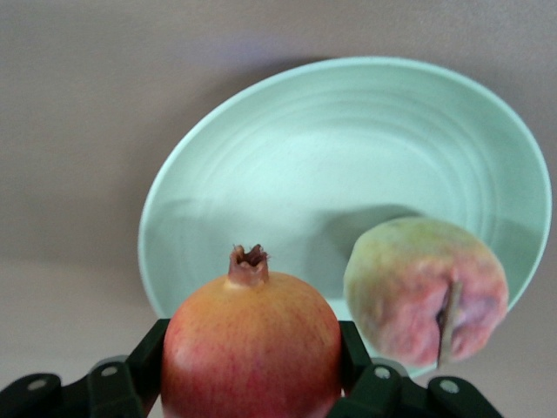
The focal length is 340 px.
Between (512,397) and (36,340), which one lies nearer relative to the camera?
(36,340)

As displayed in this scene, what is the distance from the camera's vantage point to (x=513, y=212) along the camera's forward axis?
0.189 m

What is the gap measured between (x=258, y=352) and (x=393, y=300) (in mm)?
74

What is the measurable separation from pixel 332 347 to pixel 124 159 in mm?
143

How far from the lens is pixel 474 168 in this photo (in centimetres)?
18.5

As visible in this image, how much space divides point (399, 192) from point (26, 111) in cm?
20.2

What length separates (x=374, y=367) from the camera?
0.113m

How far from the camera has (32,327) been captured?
234 millimetres

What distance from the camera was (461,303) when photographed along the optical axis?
0.152 metres

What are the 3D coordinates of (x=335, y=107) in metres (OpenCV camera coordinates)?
(0.027, -0.051, 0.168)

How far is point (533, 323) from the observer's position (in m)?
0.254

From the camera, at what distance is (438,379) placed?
105mm

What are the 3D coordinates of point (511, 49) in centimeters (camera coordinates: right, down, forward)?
(11.5, -8.0, 16.6)

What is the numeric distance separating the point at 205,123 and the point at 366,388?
121 mm

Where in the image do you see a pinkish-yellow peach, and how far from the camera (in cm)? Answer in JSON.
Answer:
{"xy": [426, 292], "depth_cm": 15.1}

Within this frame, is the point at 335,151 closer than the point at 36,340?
Yes

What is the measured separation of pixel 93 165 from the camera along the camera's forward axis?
0.601 ft

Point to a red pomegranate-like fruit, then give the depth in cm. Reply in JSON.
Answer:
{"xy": [250, 348], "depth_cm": 11.0}

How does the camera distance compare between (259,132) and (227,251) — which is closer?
(259,132)
